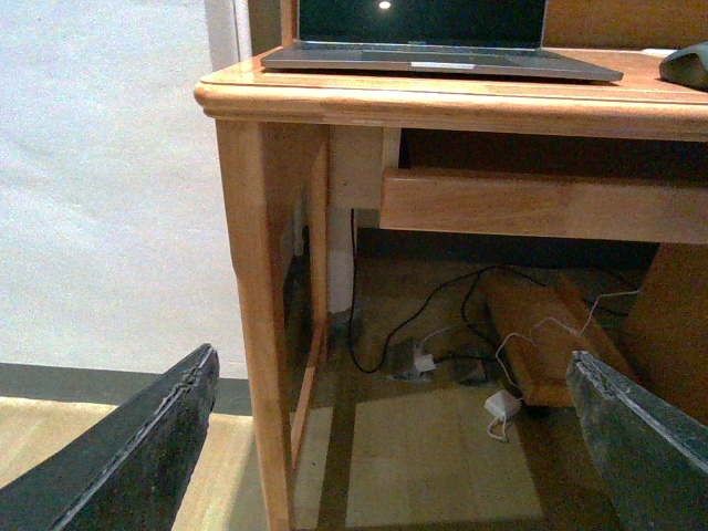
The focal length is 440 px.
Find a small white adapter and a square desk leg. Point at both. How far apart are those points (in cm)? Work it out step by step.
Small white adapter: pixel (502, 404), depth ≈ 99.4 cm
Square desk leg: pixel (269, 160), depth ≈ 37.3 cm
Offset across the image ≈ 56.7 cm
Depth offset = 99.4 − 37.3 = 62.1 cm
Total distance = √(offset across the image² + depth offset²) = √(56.7² + 62.1²) = 84.1 cm
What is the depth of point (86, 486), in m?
0.06
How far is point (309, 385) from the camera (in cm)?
93.1
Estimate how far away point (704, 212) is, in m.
0.33
